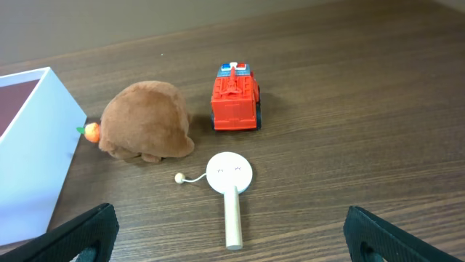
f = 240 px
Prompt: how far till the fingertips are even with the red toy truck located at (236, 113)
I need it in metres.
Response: approx. 0.183 m

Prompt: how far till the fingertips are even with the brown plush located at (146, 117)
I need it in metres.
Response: approx. 0.165 m

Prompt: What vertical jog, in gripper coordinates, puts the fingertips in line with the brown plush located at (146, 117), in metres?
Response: down by 0.022 m

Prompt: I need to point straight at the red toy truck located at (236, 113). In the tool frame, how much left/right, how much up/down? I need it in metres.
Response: right by 0.006 m; down by 0.024 m

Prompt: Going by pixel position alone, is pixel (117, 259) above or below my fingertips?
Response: below

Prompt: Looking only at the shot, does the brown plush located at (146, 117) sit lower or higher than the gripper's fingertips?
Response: higher

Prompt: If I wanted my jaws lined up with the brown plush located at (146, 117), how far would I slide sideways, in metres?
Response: left by 0.092 m

